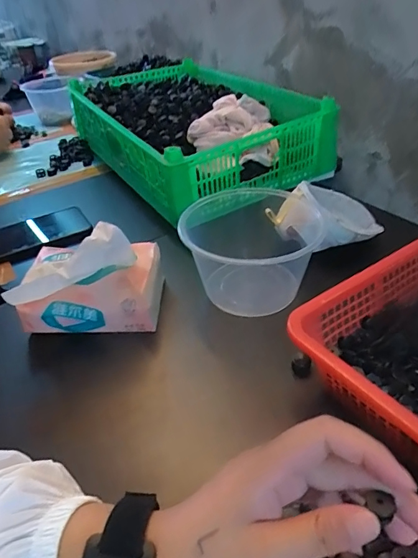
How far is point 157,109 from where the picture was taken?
0.725m

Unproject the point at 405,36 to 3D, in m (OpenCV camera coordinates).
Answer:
(0.270, -0.333, 0.591)

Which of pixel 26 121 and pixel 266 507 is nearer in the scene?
pixel 266 507

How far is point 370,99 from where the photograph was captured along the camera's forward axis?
0.676 meters

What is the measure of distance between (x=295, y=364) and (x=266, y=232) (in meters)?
0.309

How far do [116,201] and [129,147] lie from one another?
0.091m

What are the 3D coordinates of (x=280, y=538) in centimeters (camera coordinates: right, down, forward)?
(3.3, 12.1, 20.2)

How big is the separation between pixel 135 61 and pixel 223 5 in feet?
1.067

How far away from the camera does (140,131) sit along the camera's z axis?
0.697 meters

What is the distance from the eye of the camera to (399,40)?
1.978 ft

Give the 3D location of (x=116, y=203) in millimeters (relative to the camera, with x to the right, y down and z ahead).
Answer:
(-150, -122, 699)

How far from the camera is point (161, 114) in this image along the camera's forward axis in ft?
2.344

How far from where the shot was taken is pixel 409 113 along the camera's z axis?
638 mm

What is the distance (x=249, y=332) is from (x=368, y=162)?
0.401 meters

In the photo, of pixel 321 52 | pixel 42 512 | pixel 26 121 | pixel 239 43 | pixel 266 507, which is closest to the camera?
pixel 266 507

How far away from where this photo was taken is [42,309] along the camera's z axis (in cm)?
42.3

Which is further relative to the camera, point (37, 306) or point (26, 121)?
point (26, 121)

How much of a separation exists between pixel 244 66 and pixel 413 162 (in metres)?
0.456

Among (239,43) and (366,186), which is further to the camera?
(239,43)

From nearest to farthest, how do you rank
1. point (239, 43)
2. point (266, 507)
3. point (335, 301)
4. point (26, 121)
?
point (266, 507) < point (335, 301) < point (239, 43) < point (26, 121)

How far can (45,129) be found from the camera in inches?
38.32

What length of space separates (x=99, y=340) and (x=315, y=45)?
60.8 centimetres

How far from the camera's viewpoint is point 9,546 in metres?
0.230
